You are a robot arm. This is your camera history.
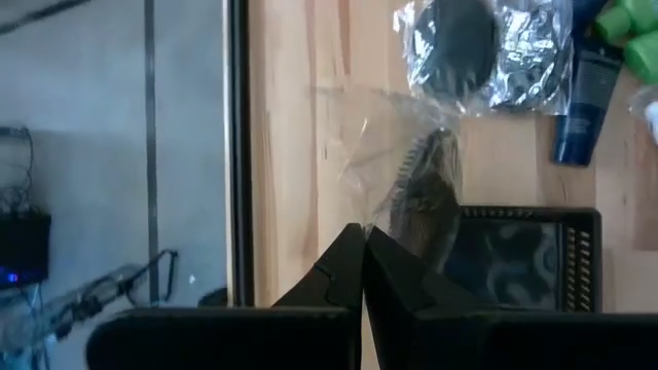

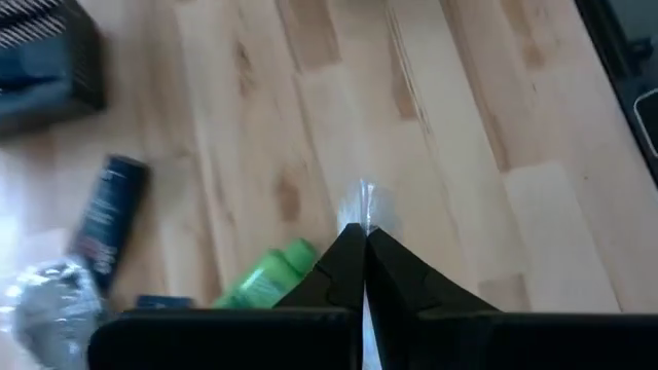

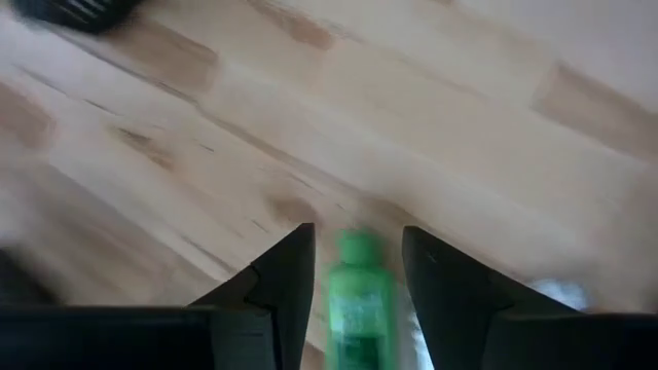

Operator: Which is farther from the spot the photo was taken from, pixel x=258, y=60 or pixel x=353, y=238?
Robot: pixel x=258, y=60
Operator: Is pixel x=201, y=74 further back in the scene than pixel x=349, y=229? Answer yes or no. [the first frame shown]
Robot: Yes
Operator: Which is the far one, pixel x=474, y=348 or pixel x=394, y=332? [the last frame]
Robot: pixel x=394, y=332
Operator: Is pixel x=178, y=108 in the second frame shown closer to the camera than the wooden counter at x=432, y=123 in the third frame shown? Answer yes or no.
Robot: No
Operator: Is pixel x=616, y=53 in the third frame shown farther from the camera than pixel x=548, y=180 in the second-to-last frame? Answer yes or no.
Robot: No
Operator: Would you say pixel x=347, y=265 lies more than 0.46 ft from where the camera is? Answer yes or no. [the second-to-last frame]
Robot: No
